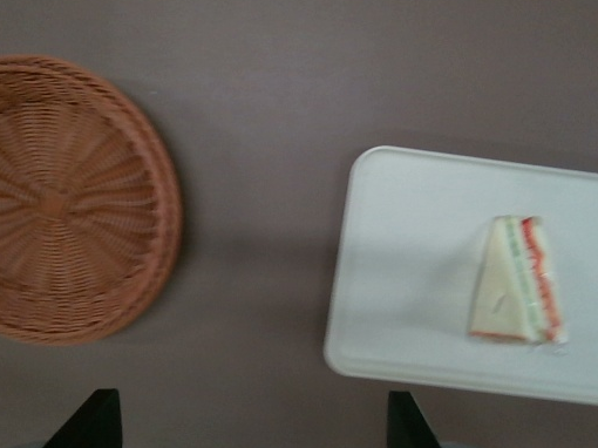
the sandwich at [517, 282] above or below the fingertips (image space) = Above
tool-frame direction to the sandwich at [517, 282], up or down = Down
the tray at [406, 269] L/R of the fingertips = Right
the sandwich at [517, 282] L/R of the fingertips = Right
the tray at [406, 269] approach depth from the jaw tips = 355 millimetres
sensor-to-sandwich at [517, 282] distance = 454 millimetres
